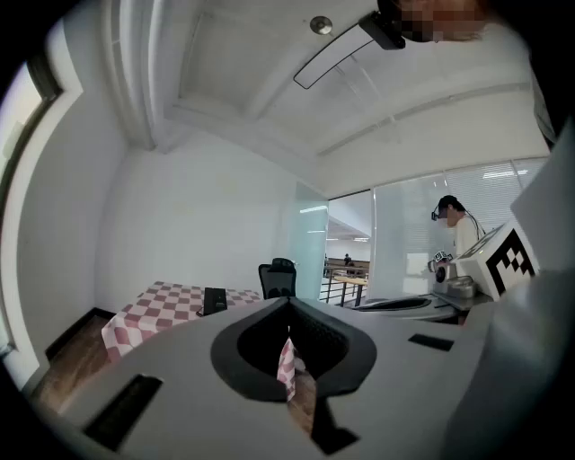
proximity winner point [340, 232] vs the telephone near [213, 299] ... the telephone near [213, 299]
estimated 3D distance, point [340, 180] to the telephone near [213, 299] ... 2.8 metres
straight-line distance point [340, 232] to point [286, 117] ... 3.2 metres
more remote of point [340, 180] and point [199, 252] ... point [340, 180]
point [286, 117] depth (from camera) ... 2.1 metres
point [288, 231] to point [199, 252] dist ... 1.3 metres
